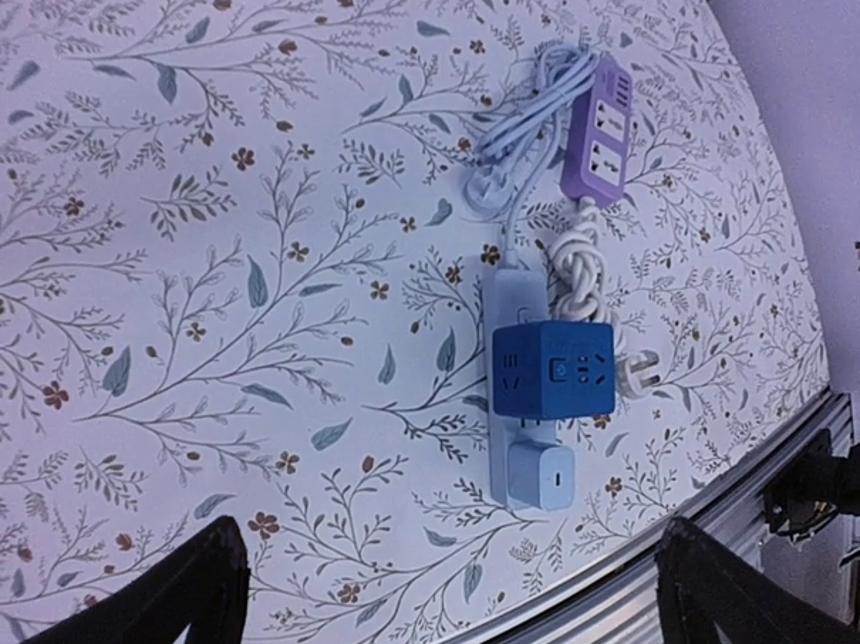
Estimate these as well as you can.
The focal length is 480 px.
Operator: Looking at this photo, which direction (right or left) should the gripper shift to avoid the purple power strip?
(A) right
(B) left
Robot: B
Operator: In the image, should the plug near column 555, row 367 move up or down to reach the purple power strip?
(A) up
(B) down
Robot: A
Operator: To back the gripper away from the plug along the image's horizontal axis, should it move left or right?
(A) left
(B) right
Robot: A
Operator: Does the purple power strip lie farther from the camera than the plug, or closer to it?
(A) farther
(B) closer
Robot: A
